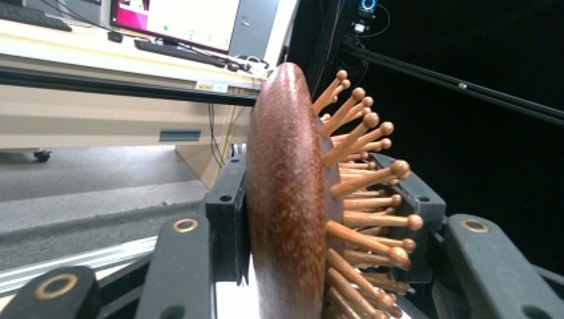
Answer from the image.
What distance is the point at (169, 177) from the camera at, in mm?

1795 mm.

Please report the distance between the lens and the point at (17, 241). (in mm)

1098 mm.

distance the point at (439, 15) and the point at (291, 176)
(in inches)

51.3 in.

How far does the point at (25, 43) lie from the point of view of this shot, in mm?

930 mm.

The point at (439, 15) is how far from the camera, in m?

1.087 m.

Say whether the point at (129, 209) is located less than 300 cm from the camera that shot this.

Yes.

